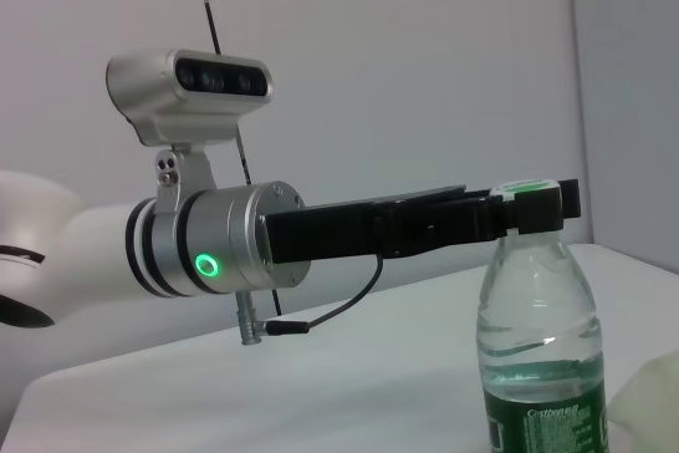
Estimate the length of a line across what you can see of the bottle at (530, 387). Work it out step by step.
True size ≈ 5.6 cm
Opposite edges: (484, 392), (602, 380)
Size in the image = √((602 − 484)² + (392 − 380)²) = 119 px
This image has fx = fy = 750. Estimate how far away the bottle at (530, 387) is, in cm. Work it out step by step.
Distance = focal length × true size / size in the image = 750 × 5.6 / 119 = 35.3 cm
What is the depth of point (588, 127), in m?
0.802
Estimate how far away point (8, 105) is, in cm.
66.4
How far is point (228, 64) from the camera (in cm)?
37.5
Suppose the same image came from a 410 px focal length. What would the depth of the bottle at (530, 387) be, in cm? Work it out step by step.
Distance = focal length × true size / size in the image = 410 × 5.6 / 119 = 19.3 cm
